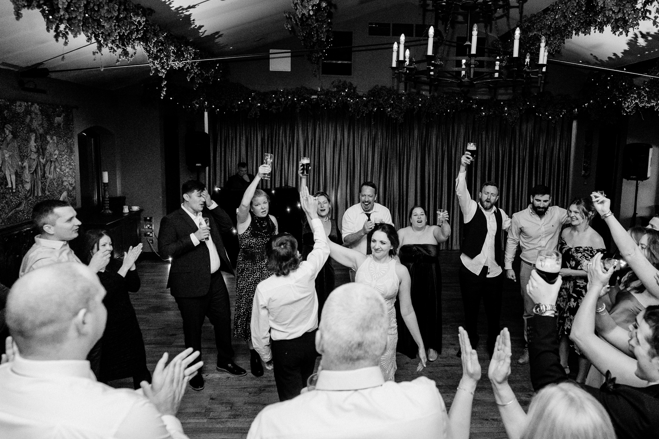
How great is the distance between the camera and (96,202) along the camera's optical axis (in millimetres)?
8360

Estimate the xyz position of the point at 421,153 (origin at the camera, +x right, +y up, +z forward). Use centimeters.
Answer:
(168, 120, 1024)

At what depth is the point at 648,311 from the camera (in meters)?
1.67

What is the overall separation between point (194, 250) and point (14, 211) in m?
2.93

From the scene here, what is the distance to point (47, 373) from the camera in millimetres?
1281

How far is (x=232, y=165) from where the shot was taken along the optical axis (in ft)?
32.9

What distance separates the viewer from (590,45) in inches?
294

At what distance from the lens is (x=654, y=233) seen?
2726mm

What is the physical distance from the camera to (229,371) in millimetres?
4388

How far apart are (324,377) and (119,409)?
47 centimetres

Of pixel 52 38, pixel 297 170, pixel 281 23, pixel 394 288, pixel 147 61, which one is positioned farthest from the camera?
pixel 297 170

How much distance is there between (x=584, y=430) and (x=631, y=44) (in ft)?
22.6

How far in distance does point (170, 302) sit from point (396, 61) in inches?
150

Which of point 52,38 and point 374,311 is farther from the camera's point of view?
point 52,38

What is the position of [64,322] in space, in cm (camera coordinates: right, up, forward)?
(-60, -23, 130)

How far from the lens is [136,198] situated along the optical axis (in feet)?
28.7

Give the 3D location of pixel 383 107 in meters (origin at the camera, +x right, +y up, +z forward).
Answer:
(0.83, 1.70, 8.53)

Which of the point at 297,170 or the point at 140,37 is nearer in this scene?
the point at 140,37

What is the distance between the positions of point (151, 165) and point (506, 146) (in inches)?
241

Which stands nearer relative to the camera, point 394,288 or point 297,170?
point 394,288

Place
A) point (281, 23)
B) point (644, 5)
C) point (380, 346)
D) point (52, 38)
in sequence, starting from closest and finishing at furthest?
point (380, 346), point (644, 5), point (52, 38), point (281, 23)

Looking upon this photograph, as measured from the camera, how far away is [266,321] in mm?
3046

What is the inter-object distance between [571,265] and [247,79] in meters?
6.92
